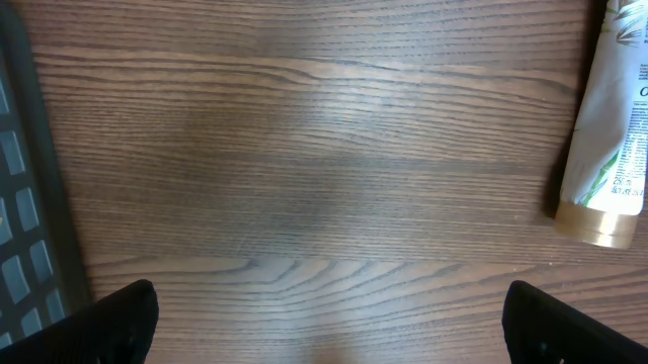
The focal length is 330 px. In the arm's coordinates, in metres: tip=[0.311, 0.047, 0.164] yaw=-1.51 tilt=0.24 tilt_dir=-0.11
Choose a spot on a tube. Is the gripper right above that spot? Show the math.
Tube: at (603, 181)
Going straight down, the gripper lands at: (315, 178)
Offset right in the picture ≈ 0.210 m
Offset up in the picture ≈ 0.006 m
Picture right, in the arm's axes = (cos(yaw), sin(yaw)) = (cos(-1.51), sin(-1.51)) = (0.061, -0.998)
Picture up, in the arm's axes = (-sin(yaw), cos(yaw)) = (0.998, 0.061)
Move = offset right × picture right + offset up × picture up = 0.210 × (0.061, -0.998) + 0.006 × (0.998, 0.061) = (0.019, -0.209) m
New position = tip + move = (0.311, 0.047) + (0.019, -0.209) = (0.330, -0.162) m
Distance to move = √(0.019² + (-0.209)²) = 0.210 m
Lined up (within 0.02 m)? 0.210 ≥ 0.02, so no
